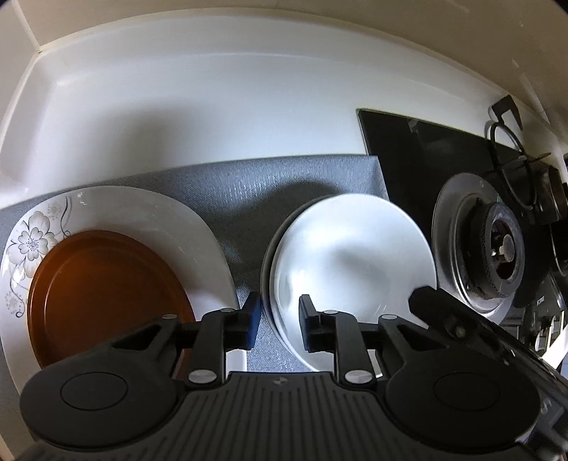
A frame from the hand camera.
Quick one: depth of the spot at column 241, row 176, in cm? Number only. 20.3
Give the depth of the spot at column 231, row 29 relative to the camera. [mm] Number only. 202
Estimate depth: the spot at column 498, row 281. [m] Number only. 0.217
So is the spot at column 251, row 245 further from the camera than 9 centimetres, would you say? yes
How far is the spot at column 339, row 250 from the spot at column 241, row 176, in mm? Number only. 95
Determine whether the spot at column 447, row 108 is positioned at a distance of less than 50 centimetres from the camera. yes
